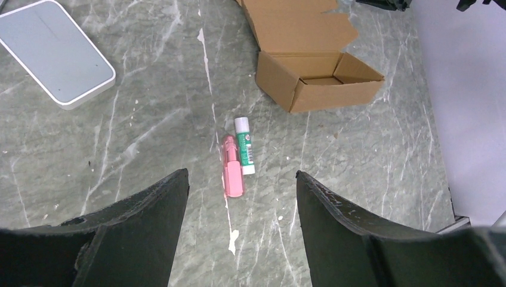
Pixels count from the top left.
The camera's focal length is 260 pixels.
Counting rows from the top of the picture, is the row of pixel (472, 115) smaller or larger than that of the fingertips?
smaller
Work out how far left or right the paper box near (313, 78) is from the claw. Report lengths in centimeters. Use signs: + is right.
+11.3
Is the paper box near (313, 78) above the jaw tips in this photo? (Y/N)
Y
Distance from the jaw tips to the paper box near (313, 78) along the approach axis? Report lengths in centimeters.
30.4
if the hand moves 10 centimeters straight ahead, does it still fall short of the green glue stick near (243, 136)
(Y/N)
Y
